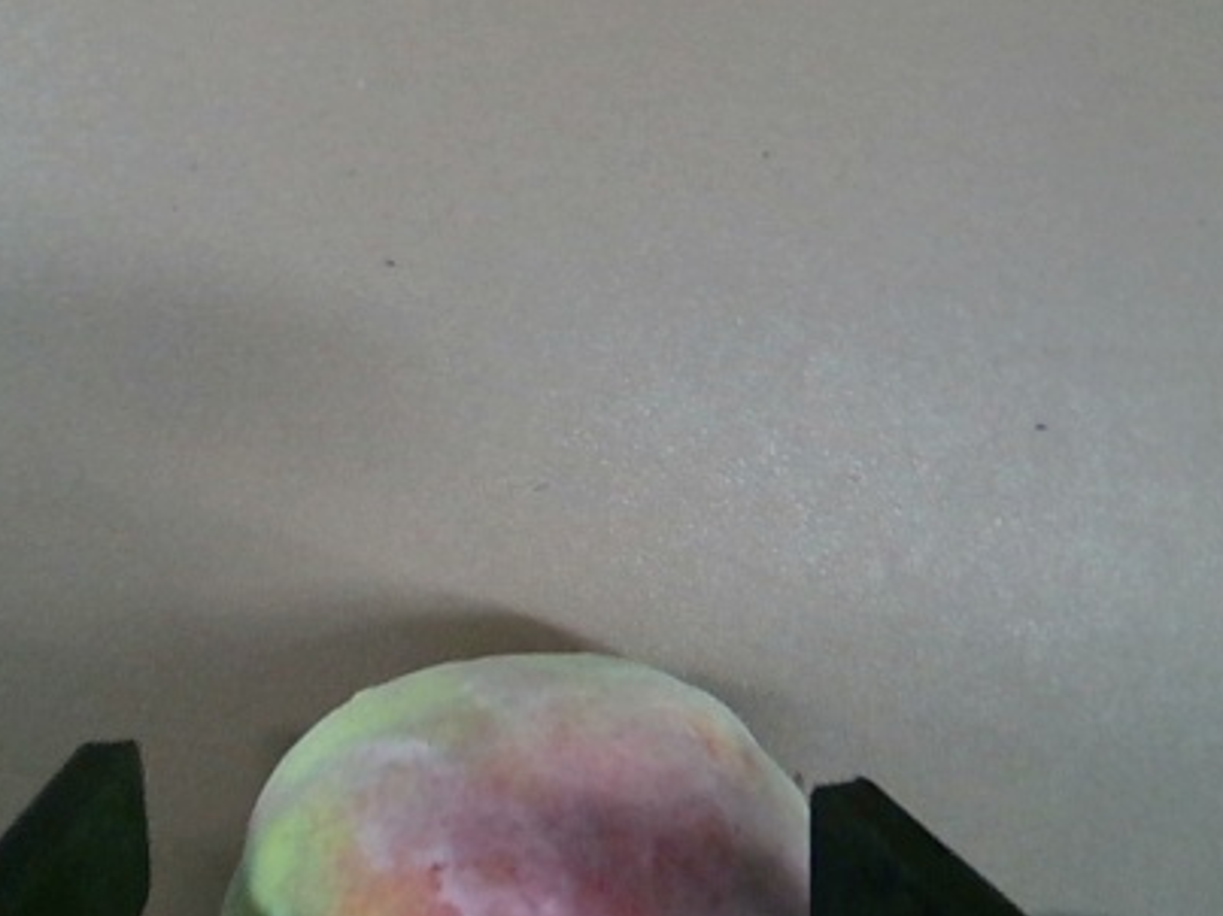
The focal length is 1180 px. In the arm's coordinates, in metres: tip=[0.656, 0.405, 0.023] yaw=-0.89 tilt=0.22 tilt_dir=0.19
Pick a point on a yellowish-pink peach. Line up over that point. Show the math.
Yellowish-pink peach: pixel (517, 862)
Where the gripper would land: (491, 765)
Offset right in the image ≈ 0.002 m
Offset up in the image ≈ -0.004 m
Image right, in the arm's axes = (cos(yaw), sin(yaw)) = (cos(-0.89), sin(-0.89)) = (0.629, -0.777)
Image up, in the arm's axes = (-sin(yaw), cos(yaw)) = (0.777, 0.629)
Move = offset right × image right + offset up × image up = 0.002 × (0.629, -0.777) + (-0.004) × (0.777, 0.629) = (-0.002, -0.004) m
Target = tip + move = (0.656, 0.405) + (-0.002, -0.004) = (0.654, 0.401) m
Distance to move = √((-0.002)² + (-0.004)²) = 0.004 m
Lined up already (within 0.02 m)? 0.004 < 0.02, so yes
